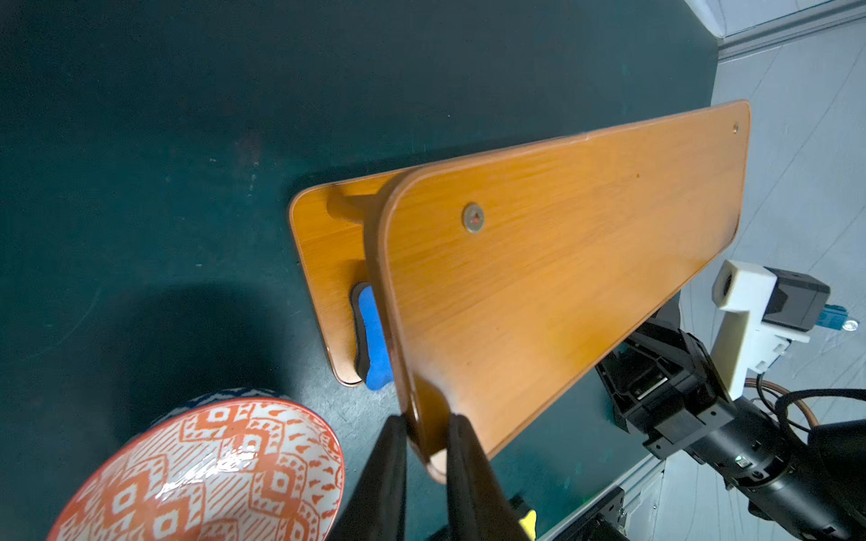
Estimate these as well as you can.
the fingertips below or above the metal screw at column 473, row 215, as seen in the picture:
below
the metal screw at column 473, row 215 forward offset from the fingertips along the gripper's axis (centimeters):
2.8
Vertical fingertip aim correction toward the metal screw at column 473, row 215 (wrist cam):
up
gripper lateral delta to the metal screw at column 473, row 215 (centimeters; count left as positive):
-1.4
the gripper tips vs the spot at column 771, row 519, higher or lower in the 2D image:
higher
